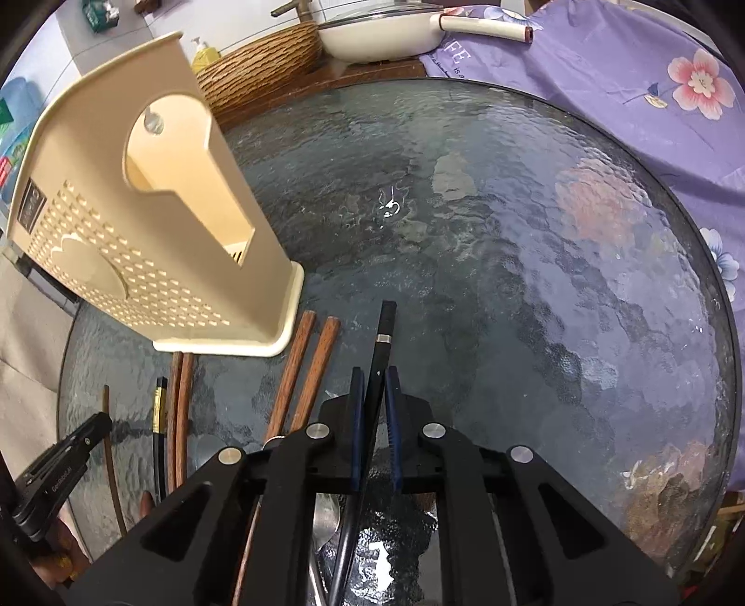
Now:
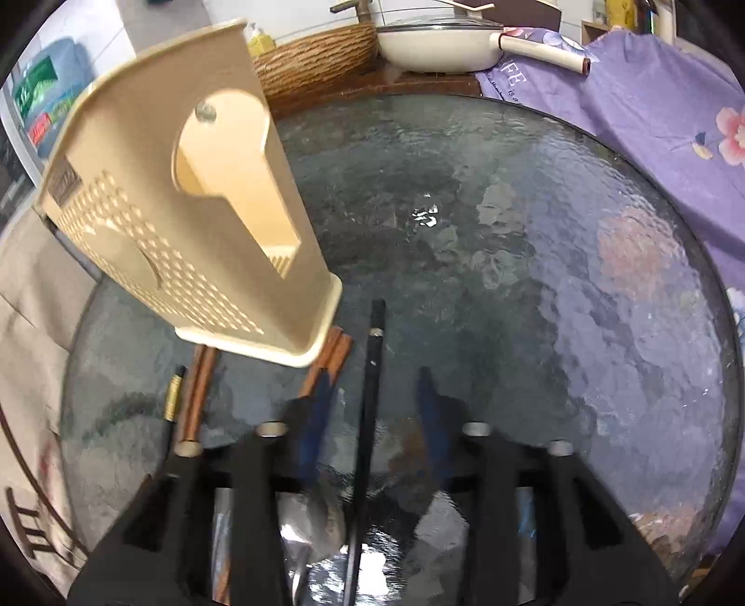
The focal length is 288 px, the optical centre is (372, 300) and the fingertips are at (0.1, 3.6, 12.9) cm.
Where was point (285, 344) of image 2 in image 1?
[255, 335]
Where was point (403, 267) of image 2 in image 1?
[361, 245]
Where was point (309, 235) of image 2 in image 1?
[263, 223]
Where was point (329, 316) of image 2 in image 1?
[295, 300]
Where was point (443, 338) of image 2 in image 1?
[409, 304]
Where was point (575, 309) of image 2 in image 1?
[540, 259]
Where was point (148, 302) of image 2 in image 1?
[122, 318]
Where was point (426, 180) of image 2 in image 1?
[377, 161]
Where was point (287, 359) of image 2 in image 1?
[259, 350]
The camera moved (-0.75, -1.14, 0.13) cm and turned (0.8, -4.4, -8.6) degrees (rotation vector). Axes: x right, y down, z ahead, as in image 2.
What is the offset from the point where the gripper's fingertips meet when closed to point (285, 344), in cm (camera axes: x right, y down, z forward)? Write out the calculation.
Match in image 1: (255, 335)
Lens distortion: small
Without the rotation = (255, 335) rotated by (-0.8, 4.4, 8.6) degrees = (276, 322)
Shift in y = 322 - 344 = -22 px
Pixels from centre = 322 - 300 = 22 px
Depth = (focal length * move down - pixels from centre * move ahead) / shift = (288 * (-1.14) - 22 * 0.13) / (-22) = (-328.32 - 2.86) / (-22) = -331.18 / (-22) = 15.1 cm
Right of the camera ~ -4.7 cm
Down from the camera ~ 2.4 cm
From the fingertips = (right, down, depth) - fingertips = (-4.7, 2.4, 15.1) - (0.1, 3.6, 12.9) = (-4.8, -1.2, 2.2) cm
Between the fingers? no
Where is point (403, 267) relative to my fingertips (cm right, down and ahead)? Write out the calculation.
Match in image 1: (361, 245)
Lens distortion: small
Without the rotation = (361, 245) rotated by (-0.8, 4.4, 8.6) degrees = (391, 250)
Shift in y = 250 - 267 = -17 px
Pixels from centre = 250 - 300 = -50 px
Depth = (focal length * move down - pixels from centre * move ahead) / shift = (288 * (-1.14) - (-50) * 0.13) / (-17) = (-328.32 - (-6.5)) / (-17) = -321.82 / (-17) = 18.9 cm
Right of the camera = (x - centre x) * depth / focal length = (403 - 372) * 18.9 / 288 = 2.0 cm
Down from the camera = (y - centre y) * depth / focal length = (267 - 300) * 18.9 / 288 = -2.2 cm
From the fingertips = (right, down, depth) - fingertips = (2.0, -2.2, 18.9) - (0.1, 3.6, 12.9) = (1.9, -5.8, 6.0) cm
Between the fingers? no
